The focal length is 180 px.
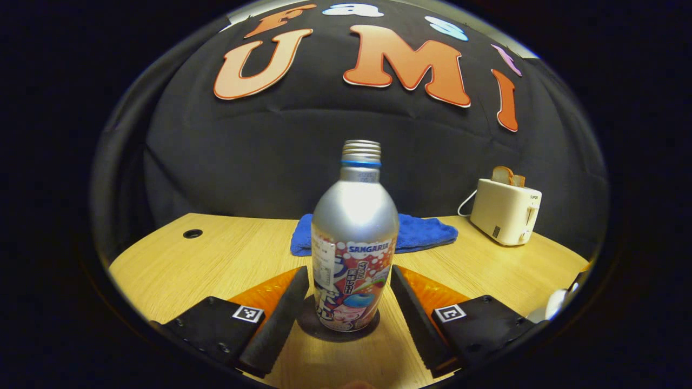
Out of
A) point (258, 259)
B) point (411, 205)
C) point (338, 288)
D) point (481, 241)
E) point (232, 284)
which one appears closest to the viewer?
point (338, 288)

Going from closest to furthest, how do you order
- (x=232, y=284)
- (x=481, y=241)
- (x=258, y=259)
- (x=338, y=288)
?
1. (x=338, y=288)
2. (x=232, y=284)
3. (x=258, y=259)
4. (x=481, y=241)

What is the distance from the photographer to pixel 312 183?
0.38 metres

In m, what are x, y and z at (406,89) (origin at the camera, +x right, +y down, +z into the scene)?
(0.142, -0.284, 0.313)

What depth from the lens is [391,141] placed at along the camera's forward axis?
359mm

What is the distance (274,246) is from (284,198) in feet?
0.48

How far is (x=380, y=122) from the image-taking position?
0.34 metres

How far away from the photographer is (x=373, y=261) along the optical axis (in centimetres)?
9.3

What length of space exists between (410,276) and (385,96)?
383 millimetres

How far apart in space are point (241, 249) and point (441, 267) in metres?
0.34

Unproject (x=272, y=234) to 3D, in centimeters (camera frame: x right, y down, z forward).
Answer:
(-14.9, 8.8, 32.6)

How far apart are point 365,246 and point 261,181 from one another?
35.5 cm

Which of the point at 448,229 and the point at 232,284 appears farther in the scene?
the point at 448,229

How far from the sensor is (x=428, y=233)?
0.974 feet

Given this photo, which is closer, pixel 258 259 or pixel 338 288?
pixel 338 288

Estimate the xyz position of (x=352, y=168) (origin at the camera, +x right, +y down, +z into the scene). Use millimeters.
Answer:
(4, -19, 100)

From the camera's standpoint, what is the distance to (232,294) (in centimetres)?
14.7

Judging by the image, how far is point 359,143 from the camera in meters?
0.10

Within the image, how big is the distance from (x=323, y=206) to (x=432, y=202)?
422 mm

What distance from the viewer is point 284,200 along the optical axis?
39.2 cm

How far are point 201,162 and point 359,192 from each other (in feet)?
1.51

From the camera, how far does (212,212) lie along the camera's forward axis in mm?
382
